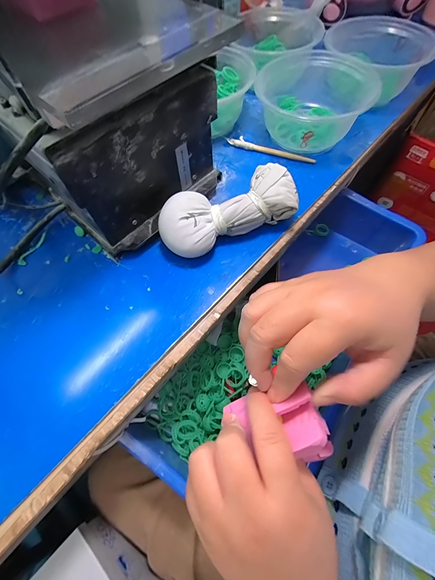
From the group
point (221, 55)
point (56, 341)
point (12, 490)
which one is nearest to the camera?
point (12, 490)

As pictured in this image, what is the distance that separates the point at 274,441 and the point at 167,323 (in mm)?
133

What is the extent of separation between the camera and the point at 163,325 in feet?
0.785

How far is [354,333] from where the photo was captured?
145mm

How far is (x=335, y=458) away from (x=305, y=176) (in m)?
0.308

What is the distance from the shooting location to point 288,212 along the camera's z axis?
0.261 meters

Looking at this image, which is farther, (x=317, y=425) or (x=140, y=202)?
(x=140, y=202)

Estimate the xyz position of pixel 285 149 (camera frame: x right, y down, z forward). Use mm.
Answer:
(86, -177, 326)

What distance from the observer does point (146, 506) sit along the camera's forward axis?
1.055 feet

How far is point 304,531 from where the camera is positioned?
138 mm

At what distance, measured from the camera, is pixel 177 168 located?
0.262m

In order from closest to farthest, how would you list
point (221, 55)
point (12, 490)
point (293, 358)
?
point (293, 358) < point (12, 490) < point (221, 55)

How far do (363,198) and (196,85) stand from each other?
0.277 metres

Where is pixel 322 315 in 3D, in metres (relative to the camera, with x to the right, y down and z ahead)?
(0.061, 0.015, 0.151)

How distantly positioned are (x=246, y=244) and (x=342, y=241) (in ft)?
0.783

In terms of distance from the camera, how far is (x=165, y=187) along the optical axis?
0.265 metres

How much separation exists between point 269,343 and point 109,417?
14.7cm

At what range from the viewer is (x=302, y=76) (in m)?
0.345

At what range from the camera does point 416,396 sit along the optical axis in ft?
0.641

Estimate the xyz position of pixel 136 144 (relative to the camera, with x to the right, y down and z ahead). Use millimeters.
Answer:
(-64, -115, 205)

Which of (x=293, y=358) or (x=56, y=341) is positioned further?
(x=56, y=341)

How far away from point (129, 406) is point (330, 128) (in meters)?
0.344

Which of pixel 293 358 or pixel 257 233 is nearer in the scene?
pixel 293 358
